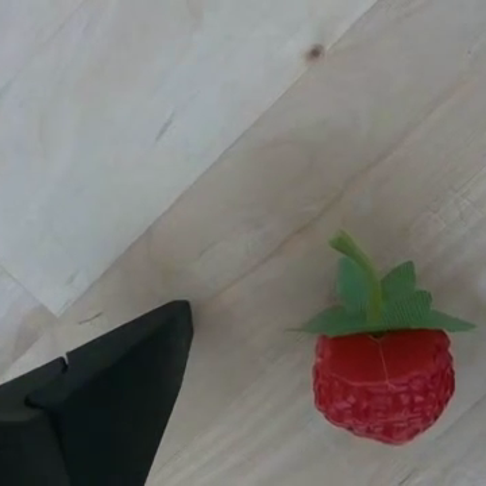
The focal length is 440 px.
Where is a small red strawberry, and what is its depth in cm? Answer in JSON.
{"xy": [384, 373], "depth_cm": 8.7}
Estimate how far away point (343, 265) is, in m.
0.110
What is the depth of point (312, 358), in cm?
11.4
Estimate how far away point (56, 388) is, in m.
0.064
